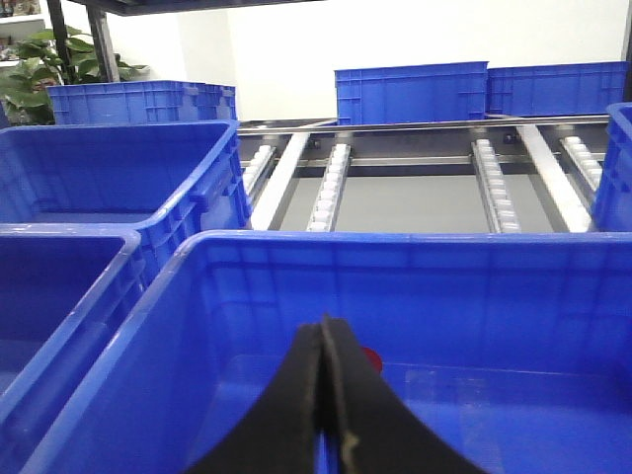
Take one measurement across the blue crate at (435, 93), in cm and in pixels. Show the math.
Actual span ≈ 40.0 cm
Edge pixels: (337, 97), (485, 90)
Span in pixels = √((485 - 337)² + (97 - 90)²) = 148 px
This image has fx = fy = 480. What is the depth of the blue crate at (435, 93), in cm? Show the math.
Distance from the camera = focal length · actual span / span in pixels = 480 · 40.0 / 148 = 129.7 cm
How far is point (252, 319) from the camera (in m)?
0.510
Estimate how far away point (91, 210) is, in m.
0.865
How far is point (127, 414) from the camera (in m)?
0.351
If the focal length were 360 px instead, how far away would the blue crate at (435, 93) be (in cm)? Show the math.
Distance from the camera = focal length · actual span / span in pixels = 360 · 40.0 / 148 = 97.3 cm
